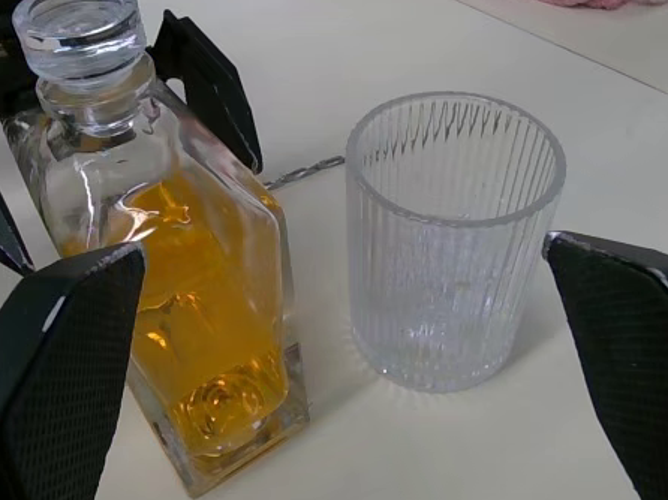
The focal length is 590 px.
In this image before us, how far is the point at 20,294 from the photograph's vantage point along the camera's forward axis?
2.79 inches

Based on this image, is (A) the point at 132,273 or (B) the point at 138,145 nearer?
(A) the point at 132,273

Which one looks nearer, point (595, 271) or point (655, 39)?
point (595, 271)

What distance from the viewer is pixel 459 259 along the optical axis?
0.180 m

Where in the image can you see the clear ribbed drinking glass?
[454, 234]

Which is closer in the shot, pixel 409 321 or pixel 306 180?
pixel 409 321

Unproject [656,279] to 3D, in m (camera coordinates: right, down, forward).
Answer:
(0.041, 0.004, 0.077)

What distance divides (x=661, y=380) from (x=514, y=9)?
432 millimetres

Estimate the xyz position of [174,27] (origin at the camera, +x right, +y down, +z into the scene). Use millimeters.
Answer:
(-58, -81, 206)

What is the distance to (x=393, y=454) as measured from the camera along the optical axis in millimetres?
225

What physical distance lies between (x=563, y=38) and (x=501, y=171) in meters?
0.261

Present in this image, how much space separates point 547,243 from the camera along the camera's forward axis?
0.107 meters

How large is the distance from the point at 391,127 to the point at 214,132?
63mm

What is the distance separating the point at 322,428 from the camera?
0.232 m

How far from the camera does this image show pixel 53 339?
0.064 metres

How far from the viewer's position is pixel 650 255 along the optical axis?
8.5 cm

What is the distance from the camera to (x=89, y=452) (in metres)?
0.076

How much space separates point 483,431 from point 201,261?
0.443 feet
